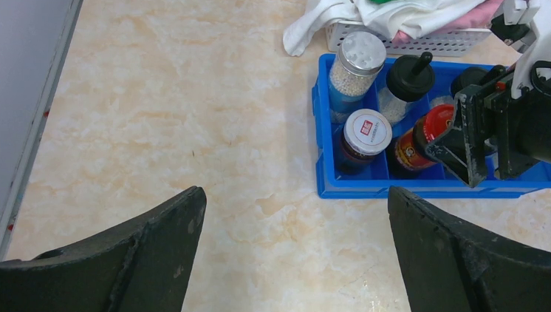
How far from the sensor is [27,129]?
51.0cm

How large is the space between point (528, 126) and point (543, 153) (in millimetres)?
25

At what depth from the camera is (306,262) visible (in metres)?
0.437

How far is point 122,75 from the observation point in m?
0.512

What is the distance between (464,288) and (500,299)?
0.048 ft

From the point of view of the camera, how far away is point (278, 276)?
429 millimetres

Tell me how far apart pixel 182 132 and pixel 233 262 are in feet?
0.665

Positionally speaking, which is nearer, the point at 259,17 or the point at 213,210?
the point at 213,210

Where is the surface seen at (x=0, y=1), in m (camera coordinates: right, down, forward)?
(-0.372, -0.209, 0.452)

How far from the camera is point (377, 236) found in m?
0.457

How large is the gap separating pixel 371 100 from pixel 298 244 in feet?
0.793

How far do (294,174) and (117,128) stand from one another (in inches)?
10.59

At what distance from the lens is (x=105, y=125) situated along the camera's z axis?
0.482m

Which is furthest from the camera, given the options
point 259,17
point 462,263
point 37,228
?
point 259,17

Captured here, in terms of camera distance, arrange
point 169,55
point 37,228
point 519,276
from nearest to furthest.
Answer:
point 519,276 < point 37,228 < point 169,55

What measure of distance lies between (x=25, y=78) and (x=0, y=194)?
17.6cm

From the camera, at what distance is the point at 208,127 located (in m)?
0.494

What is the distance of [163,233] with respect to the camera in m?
0.103

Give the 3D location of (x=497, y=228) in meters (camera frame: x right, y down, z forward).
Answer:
(0.347, 0.114, 0.474)

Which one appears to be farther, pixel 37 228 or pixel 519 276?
pixel 37 228

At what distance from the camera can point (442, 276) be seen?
0.092 m

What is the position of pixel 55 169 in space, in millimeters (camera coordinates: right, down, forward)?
(-301, 19, 454)

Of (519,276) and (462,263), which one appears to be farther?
(462,263)
